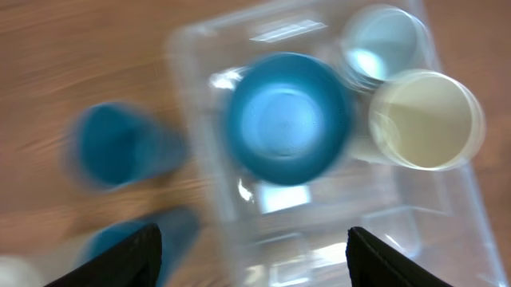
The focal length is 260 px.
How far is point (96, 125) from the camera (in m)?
0.296
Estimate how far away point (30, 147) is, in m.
0.448
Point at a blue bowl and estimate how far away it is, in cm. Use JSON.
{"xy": [290, 119], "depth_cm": 38.4}
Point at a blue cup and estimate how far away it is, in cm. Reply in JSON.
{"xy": [126, 148], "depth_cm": 35.5}
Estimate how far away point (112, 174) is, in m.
0.305
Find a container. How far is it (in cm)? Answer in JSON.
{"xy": [284, 224], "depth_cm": 41.0}
